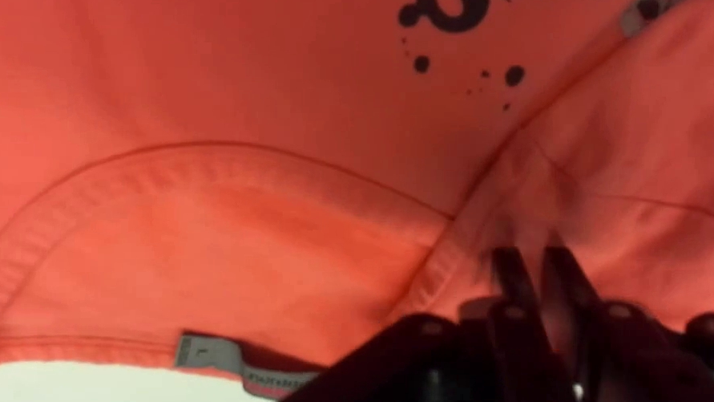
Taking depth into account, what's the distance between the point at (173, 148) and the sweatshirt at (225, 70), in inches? About 1.1 in apart.
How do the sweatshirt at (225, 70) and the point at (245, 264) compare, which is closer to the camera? The sweatshirt at (225, 70) is in front.
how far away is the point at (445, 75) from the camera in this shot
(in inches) 5.9 in from the camera.
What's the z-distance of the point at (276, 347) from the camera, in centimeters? The camera is 20.5 cm from the point at (276, 347).
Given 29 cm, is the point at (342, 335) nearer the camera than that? yes
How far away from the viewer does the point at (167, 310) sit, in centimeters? It's roughly 19.6 cm from the lens.
